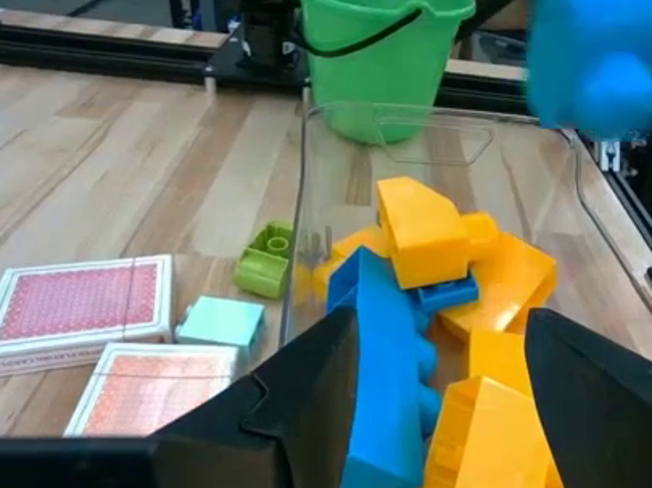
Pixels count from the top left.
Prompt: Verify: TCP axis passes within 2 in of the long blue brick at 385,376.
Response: No

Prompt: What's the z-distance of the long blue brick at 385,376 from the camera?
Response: Approximately 9.4 in

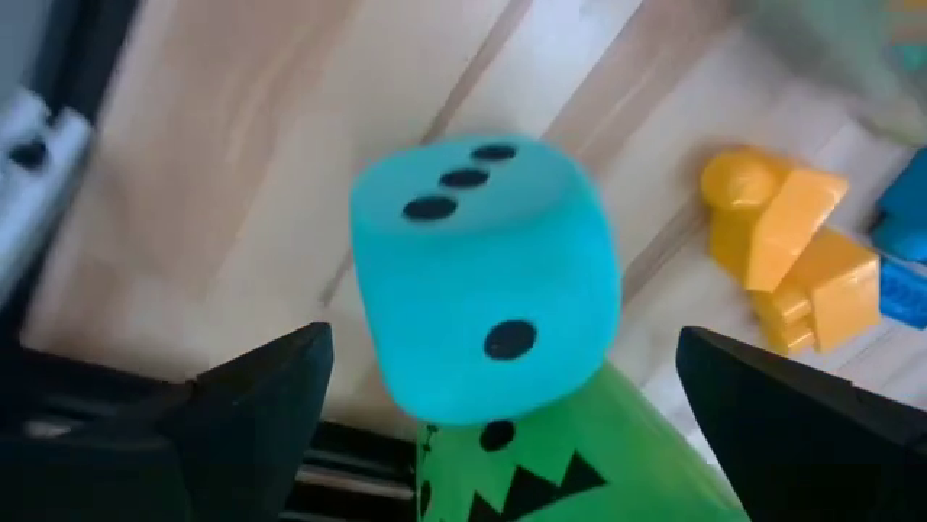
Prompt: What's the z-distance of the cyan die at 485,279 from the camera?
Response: Approximately 5.1 in

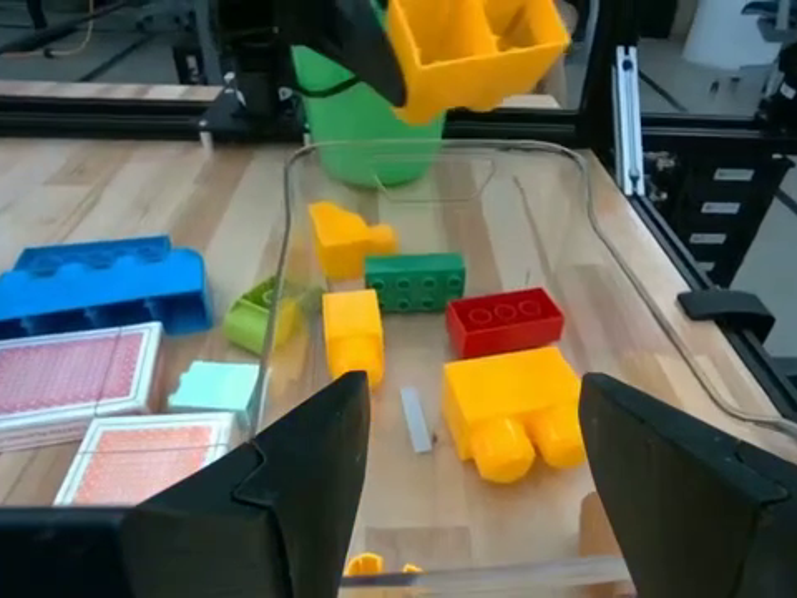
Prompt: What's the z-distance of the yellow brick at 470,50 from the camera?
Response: Approximately 8.5 in

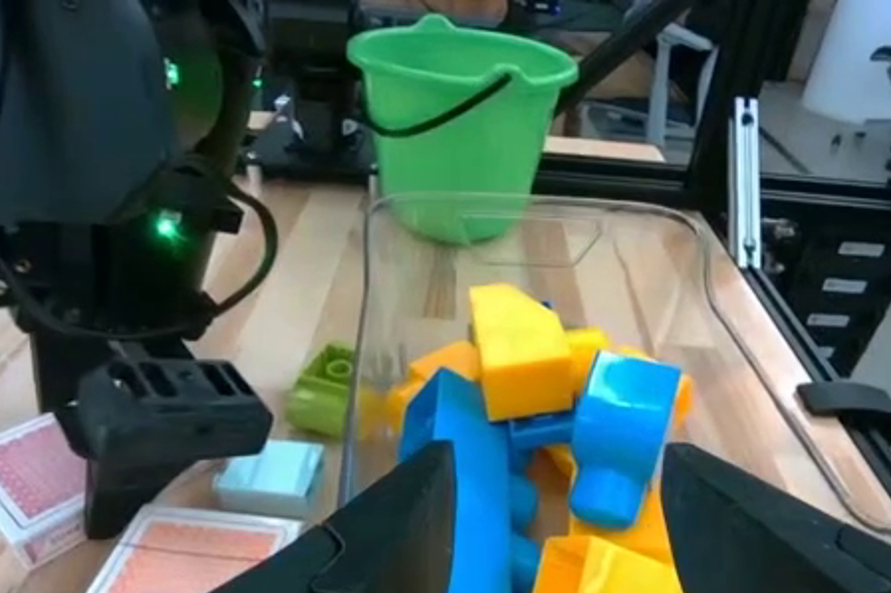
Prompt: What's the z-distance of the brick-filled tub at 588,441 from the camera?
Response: Approximately 9.4 in

